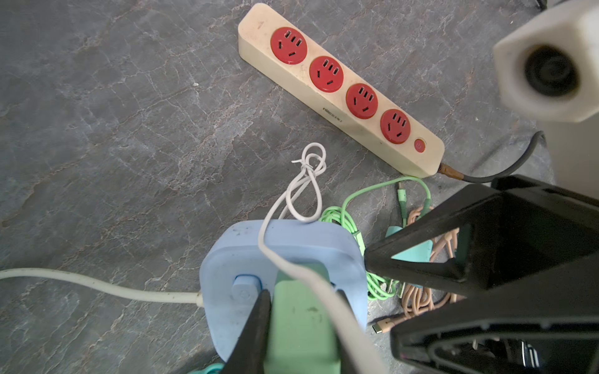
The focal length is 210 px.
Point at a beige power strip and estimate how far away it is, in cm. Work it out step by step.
Location: (279, 51)
Opposite edges: (241, 21), (437, 170)
Size in the image = √((437 − 241)² + (170 − 21)²) = 246 px
Actual size ≈ 24.6 cm
Distance = focal length × actual size ÷ size in the image = 210 × 24.6 ÷ 246 = 21.0 cm
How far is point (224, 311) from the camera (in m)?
0.112
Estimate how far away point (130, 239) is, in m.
0.175
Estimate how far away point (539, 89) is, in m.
0.072
